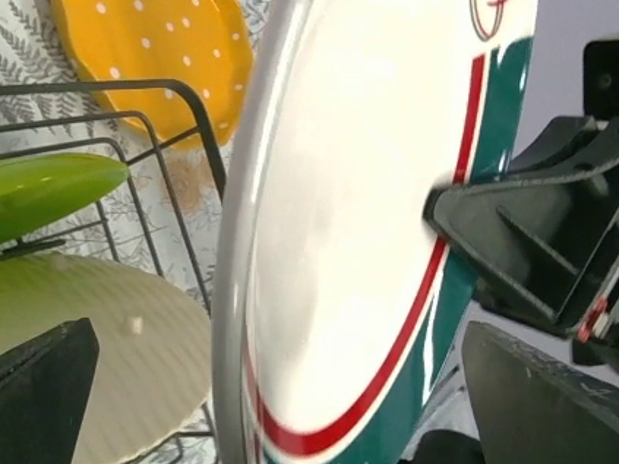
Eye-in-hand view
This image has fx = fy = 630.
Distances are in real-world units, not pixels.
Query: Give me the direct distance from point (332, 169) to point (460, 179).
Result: Estimated: 9.4 cm.
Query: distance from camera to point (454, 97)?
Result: That's 22.3 cm.
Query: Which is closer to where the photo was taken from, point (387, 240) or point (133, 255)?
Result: Point (387, 240) is the nearer one.
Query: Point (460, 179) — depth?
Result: About 24.4 cm.
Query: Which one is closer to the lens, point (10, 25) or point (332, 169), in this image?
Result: The nearer one is point (332, 169).
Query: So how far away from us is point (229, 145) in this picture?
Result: About 54.2 cm.
